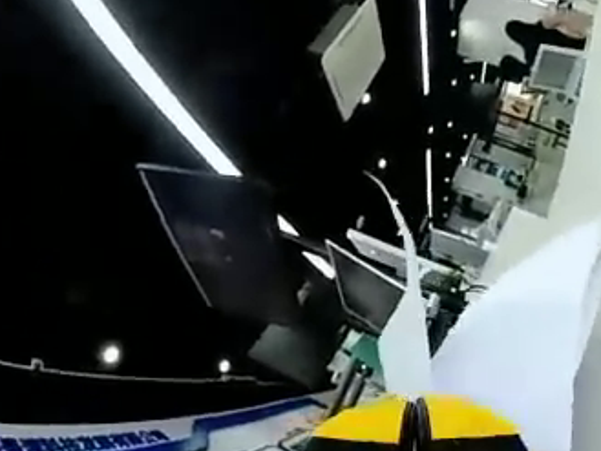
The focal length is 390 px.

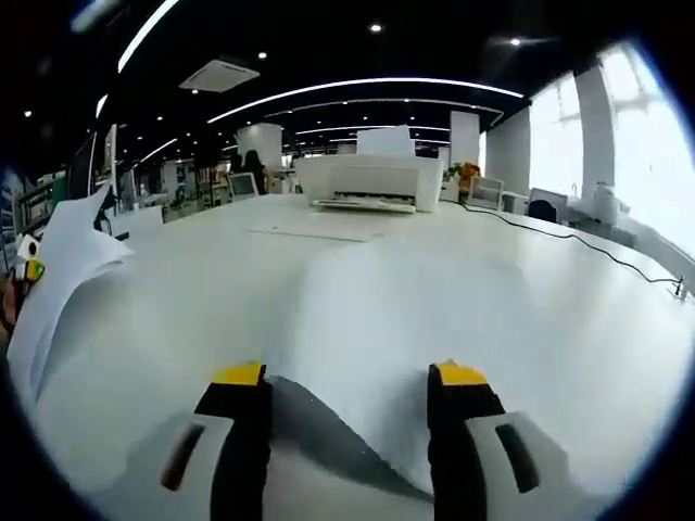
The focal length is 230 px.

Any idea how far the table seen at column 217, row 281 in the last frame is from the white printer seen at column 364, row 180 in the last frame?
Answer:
0.51m
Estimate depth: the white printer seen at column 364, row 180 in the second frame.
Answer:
0.62m
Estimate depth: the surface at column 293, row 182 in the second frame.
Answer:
3.45m
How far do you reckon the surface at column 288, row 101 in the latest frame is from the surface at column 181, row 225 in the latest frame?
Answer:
5.14m
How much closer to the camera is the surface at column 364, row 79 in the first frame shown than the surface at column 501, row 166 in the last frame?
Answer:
0.63m
